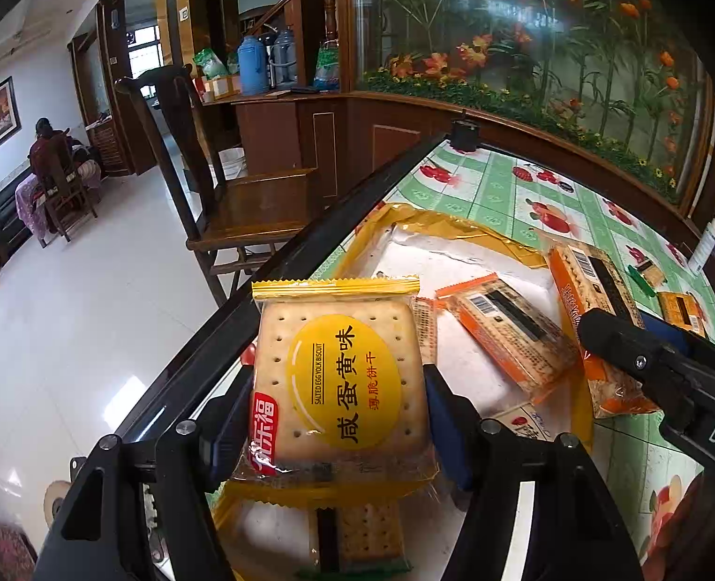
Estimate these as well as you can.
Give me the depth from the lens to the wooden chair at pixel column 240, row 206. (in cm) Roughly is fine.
Roughly 87 cm.
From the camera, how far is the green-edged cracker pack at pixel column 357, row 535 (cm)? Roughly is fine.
Roughly 10 cm.
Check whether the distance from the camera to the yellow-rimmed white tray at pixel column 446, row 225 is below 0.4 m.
Yes.
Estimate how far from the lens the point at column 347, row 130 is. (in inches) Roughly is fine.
Roughly 50 in.
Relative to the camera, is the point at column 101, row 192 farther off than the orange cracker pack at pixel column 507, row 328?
Yes.
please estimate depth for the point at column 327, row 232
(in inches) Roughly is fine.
Roughly 11 in.
